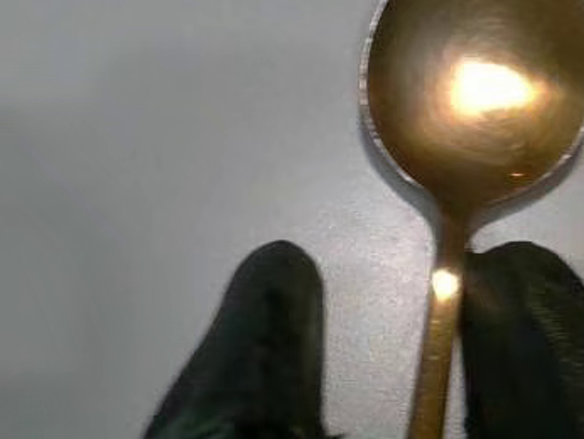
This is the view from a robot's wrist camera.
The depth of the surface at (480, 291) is 9 cm.
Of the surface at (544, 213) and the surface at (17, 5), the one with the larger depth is the surface at (17, 5).
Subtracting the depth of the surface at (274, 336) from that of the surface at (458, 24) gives 3 cm.
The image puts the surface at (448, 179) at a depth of 11 cm.
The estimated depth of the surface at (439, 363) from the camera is 10 cm.
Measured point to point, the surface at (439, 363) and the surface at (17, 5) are 11 cm apart.
